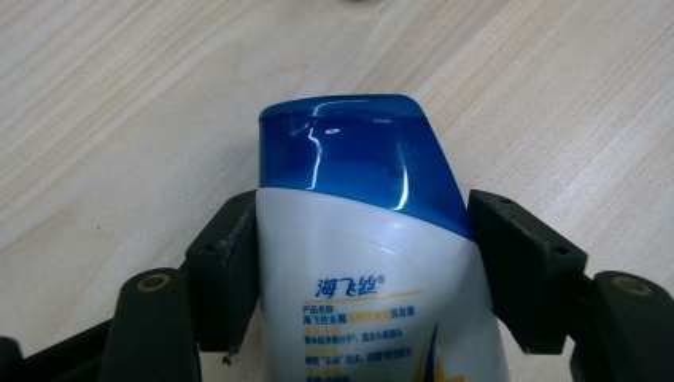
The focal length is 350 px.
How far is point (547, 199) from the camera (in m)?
0.11
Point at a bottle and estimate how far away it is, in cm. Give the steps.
Location: (377, 314)
Edges: (261, 246), (471, 235)
Span in pixels = √((471 - 261)² + (246 - 235)²) = 210 px
True span ≈ 4.4 cm
Distance = focal length × true span / span in pixels = 350 × 4.4 / 210 = 7.3 cm
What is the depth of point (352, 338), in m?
0.07
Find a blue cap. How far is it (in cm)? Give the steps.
Location: (350, 147)
Edges: (359, 199), (384, 95)
Span in pixels = √((384 - 359)² + (199 - 95)²) = 107 px
True span ≈ 2.2 cm
Distance = focal length × true span / span in pixels = 350 × 2.2 / 107 = 7.2 cm
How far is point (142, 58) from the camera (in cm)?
11.5
